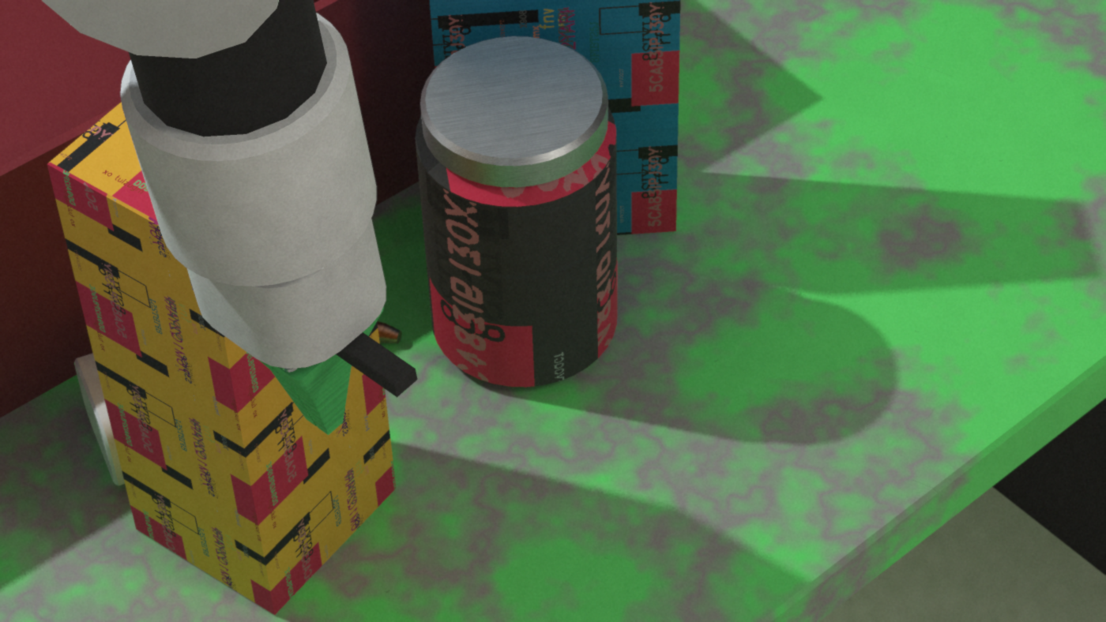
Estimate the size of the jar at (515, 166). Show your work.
Physical size ~ 14.1 cm
Edges: (513, 36), (520, 386)
Size in pixels = sqrt((520 - 513)**2 + (386 - 36)**2) = 350 px
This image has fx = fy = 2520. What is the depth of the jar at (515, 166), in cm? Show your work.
Distance = focal length * physical size / size in pixels = 2520 * 14.1 / 350 = 101.5 cm
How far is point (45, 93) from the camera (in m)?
1.13
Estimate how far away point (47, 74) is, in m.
1.13
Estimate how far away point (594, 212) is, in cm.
94.6
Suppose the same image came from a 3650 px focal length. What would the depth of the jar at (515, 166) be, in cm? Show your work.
Distance = focal length * physical size / size in pixels = 3650 * 14.1 / 350 = 147.0 cm
